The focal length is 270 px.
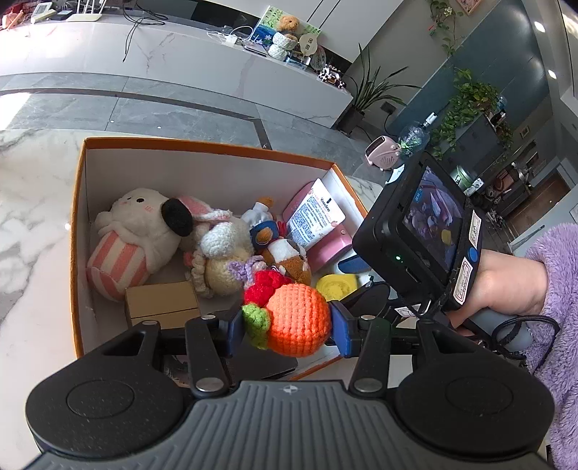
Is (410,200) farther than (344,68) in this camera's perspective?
No

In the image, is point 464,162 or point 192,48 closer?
point 192,48

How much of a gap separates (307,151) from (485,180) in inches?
125.58

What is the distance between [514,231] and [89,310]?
17.754ft

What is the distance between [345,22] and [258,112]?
0.872 m

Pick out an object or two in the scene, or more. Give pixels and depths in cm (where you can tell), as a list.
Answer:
- marble table (33, 217)
- orange-rimmed box (202, 145): 21.9 cm
- purple sleeve (561, 286)
- striped white plush (137, 231): 18.8 cm
- orange crocheted fruit (298, 318): 12.8 cm

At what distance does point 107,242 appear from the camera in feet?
0.583

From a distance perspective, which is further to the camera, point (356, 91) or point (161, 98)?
point (356, 91)

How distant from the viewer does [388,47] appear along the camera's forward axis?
1489 millimetres

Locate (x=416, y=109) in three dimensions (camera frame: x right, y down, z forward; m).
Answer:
(1.144, -1.190, 2.029)

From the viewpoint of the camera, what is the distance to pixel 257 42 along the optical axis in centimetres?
129.0

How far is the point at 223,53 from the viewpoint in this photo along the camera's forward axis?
1.133 m

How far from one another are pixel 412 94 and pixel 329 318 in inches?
96.03

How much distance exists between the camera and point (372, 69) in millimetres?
1637

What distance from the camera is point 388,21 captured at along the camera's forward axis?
1296 millimetres

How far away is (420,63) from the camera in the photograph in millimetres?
1631

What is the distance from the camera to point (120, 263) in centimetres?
17.7

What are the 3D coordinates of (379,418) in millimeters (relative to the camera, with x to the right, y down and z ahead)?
(19, 38, 47)
